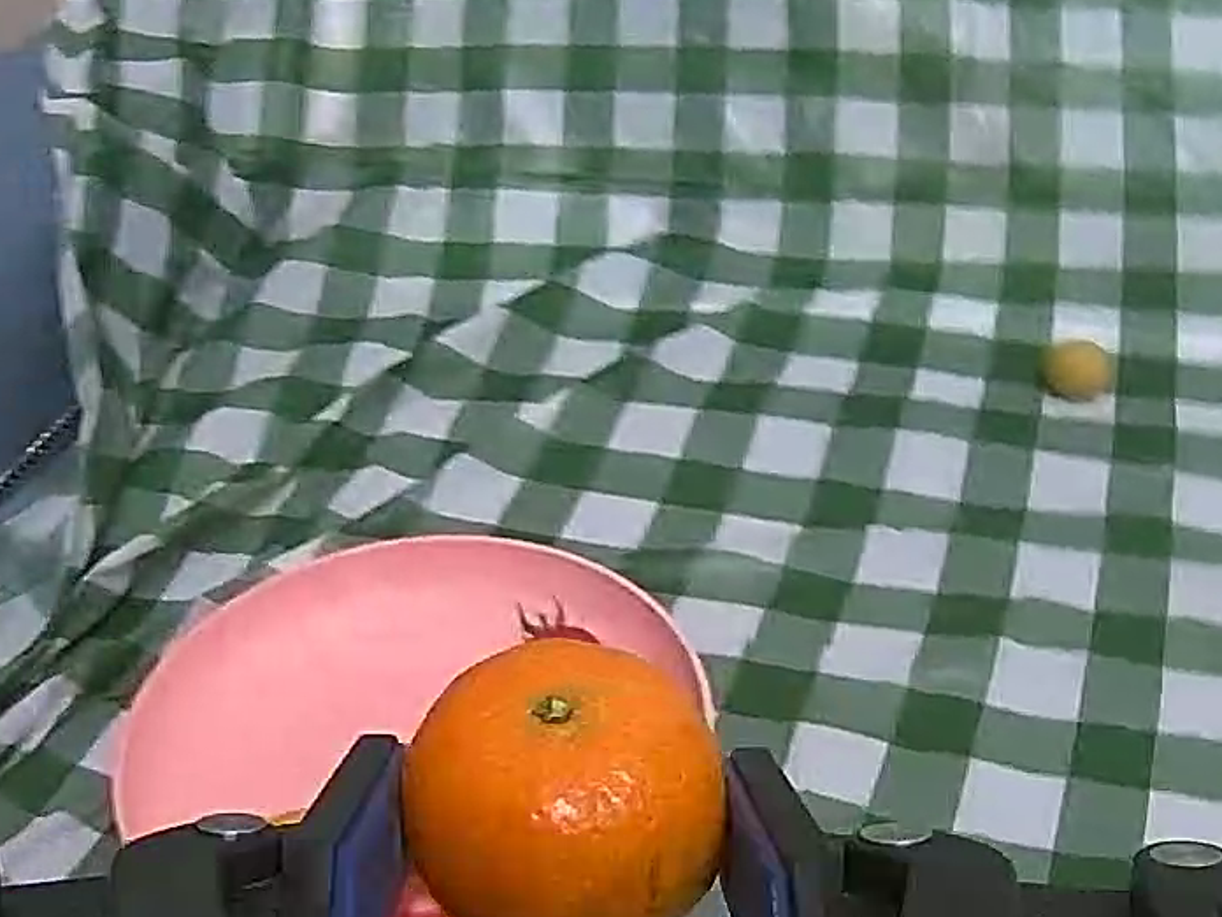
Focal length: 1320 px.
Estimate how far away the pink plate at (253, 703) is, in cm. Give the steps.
Real size ≈ 19.2 cm
Opposite edges: (121, 724), (658, 605)
Size in the image = √((658 − 121)² + (724 − 605)²) = 550 px
Distance from the camera = focal length × real size ÷ size in the image = 1320 × 19.2 ÷ 550 = 46.1 cm
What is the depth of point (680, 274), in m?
0.683
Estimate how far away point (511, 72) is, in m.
0.722
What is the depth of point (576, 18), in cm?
71.4
